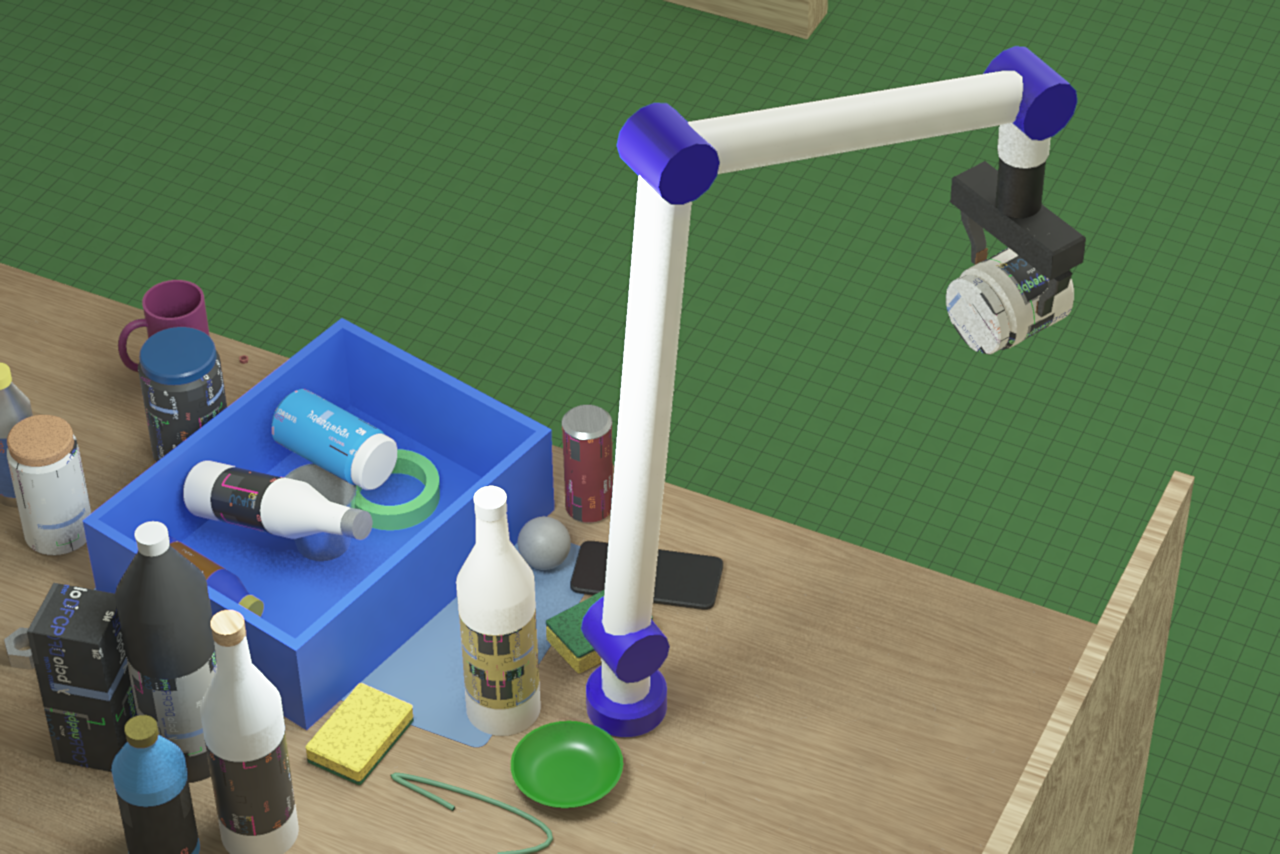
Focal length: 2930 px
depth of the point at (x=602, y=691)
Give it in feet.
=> 9.7 ft
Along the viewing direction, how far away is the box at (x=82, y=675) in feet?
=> 9.3 ft
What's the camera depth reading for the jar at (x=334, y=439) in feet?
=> 10.1 ft
